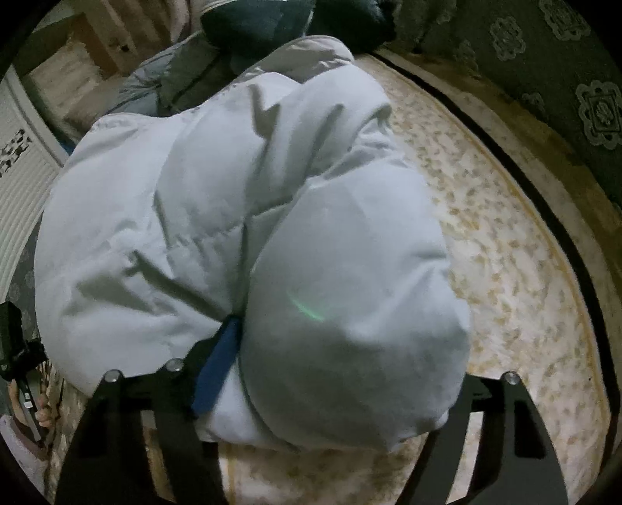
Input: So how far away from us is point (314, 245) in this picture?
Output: 76 mm.
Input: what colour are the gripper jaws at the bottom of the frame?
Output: The gripper jaws are black.
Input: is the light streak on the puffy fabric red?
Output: No, the light streak on the fabric is green.
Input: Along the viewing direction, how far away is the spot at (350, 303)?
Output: 64 mm.
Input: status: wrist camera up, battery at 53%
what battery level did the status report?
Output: 53%
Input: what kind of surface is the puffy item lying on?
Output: It's on a cream and tan patterned fabric surface with a dark stripe near its edge.
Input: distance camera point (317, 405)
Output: 65 mm.
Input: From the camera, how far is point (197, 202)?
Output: 112 mm.
